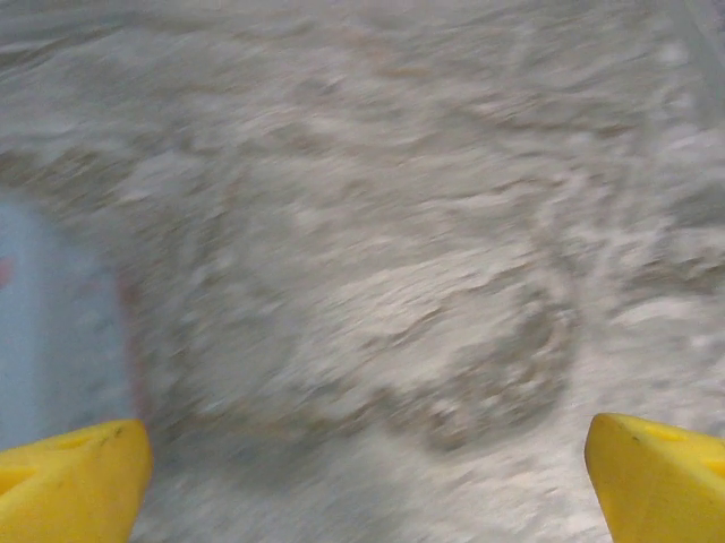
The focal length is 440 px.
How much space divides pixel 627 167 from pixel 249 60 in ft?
0.829

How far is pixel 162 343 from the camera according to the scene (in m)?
0.236

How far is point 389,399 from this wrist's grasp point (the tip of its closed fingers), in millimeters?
135

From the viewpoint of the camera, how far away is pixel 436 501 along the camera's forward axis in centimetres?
20.9

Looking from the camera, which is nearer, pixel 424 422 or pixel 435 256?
pixel 424 422

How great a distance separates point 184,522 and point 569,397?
0.650 feet

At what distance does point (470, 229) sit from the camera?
0.837ft

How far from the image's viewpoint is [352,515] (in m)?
0.208

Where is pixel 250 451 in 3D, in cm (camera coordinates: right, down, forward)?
(-5.6, 8.9, 21.8)

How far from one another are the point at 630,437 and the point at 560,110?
25.5 cm

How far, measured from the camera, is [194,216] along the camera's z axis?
0.854ft

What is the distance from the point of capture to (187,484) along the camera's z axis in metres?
0.213

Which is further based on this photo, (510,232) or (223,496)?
(510,232)

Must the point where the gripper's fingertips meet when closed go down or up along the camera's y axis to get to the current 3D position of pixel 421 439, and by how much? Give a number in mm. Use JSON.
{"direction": "down", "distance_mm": 48}

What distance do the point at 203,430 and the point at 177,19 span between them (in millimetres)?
280

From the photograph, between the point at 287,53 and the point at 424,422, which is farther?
the point at 287,53

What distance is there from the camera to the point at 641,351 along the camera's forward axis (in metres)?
0.231

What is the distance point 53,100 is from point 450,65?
0.867 ft

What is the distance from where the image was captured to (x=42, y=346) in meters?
0.162

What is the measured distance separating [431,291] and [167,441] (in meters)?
0.156

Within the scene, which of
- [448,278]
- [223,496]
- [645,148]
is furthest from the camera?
[645,148]

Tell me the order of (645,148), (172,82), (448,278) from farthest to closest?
(172,82), (645,148), (448,278)

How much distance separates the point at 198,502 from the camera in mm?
211

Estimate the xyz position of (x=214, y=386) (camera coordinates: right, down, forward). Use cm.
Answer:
(-7.7, 5.9, 22.8)

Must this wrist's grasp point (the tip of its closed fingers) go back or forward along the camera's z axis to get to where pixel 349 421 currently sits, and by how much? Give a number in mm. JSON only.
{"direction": "forward", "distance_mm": 128}

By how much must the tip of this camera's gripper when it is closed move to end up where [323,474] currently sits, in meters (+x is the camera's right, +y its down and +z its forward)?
(-0.021, 0.063, 0.120)

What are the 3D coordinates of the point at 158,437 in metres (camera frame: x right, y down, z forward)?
(-0.103, 0.083, 0.220)
